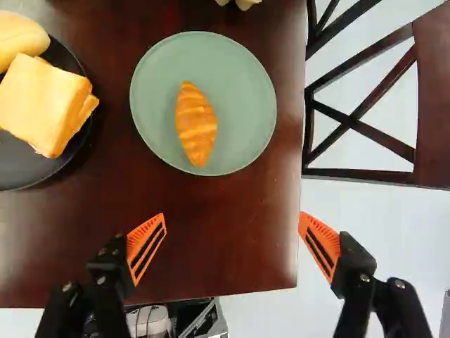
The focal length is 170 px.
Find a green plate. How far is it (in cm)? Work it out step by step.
Position in the image: (242, 140)
Edge pixels: (129, 103), (275, 103)
Apparent size = 275 - 129 = 146 px
Actual size ≈ 25.6 cm
Distance = focal length * actual size / apparent size = 170 * 25.6 / 146 = 29.8 cm
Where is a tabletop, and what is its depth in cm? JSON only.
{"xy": [219, 261], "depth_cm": 30.9}
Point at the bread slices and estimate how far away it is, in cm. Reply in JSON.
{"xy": [43, 106], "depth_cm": 21.3}
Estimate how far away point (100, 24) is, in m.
0.272
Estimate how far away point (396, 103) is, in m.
1.308
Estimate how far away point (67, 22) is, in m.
0.261
